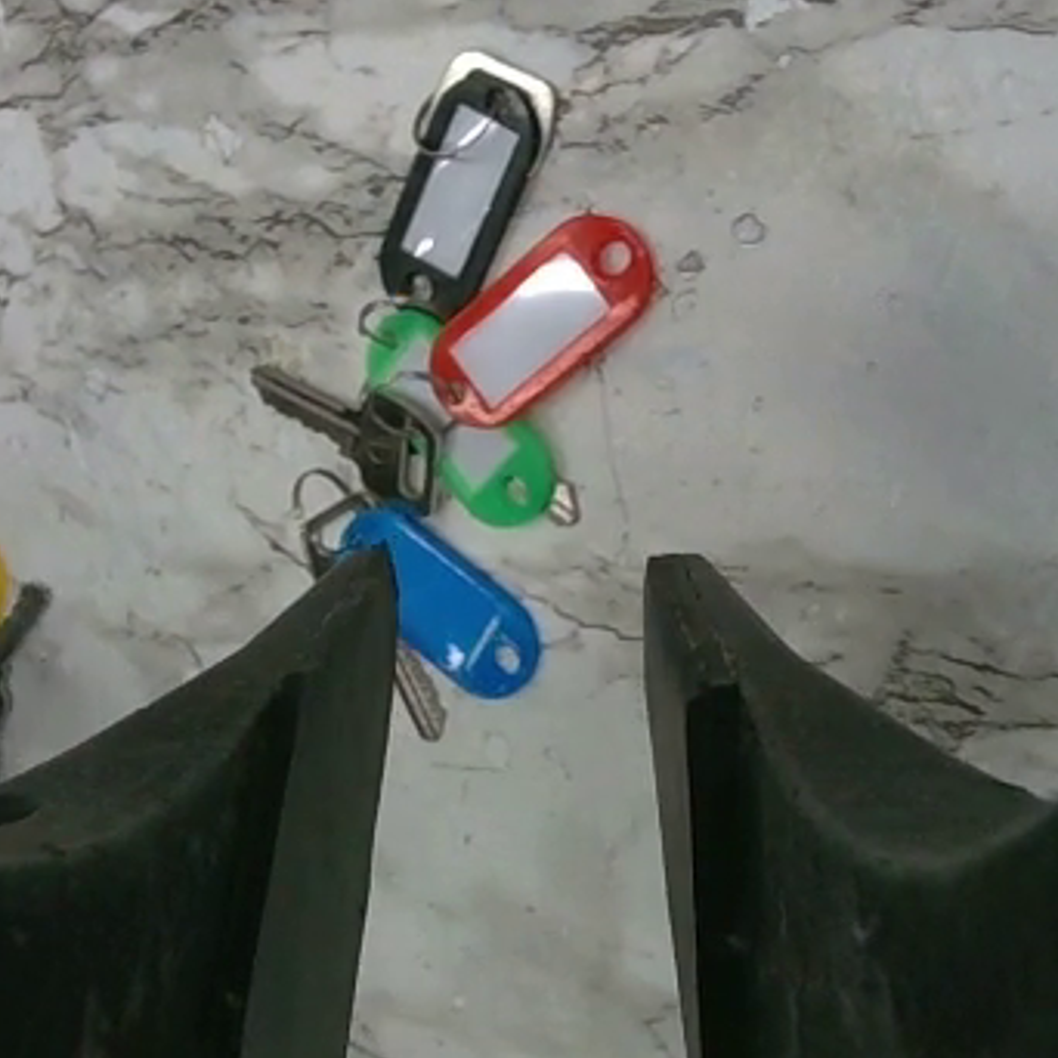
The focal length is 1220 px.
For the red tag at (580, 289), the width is 2 centimetres.
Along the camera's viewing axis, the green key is 23 centimetres out.
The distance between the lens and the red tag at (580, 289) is 22 centimetres.
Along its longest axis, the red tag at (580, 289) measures 5 centimetres.
